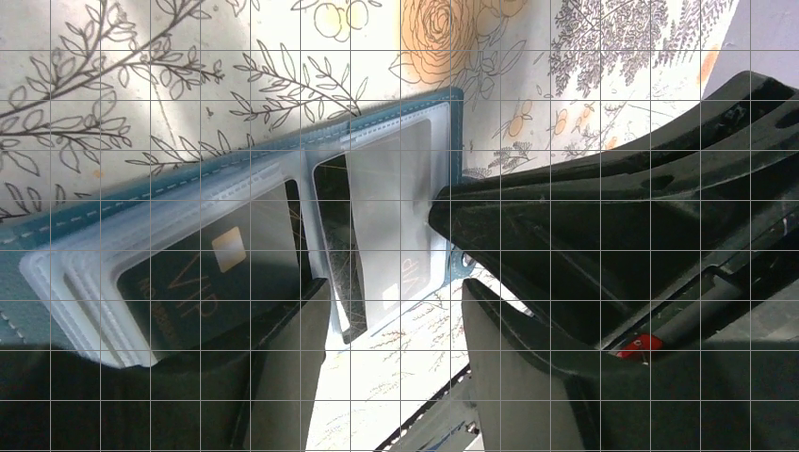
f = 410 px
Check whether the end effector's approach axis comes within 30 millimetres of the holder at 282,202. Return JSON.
{"value": false}
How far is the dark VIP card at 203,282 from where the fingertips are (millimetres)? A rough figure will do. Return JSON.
{"value_mm": 64}
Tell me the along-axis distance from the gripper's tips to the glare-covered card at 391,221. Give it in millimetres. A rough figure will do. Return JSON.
{"value_mm": 28}
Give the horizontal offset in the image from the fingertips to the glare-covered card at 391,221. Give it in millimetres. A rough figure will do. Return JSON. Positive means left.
{"left_mm": 2}
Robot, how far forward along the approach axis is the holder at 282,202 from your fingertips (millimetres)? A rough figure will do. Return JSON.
{"value_mm": 7}
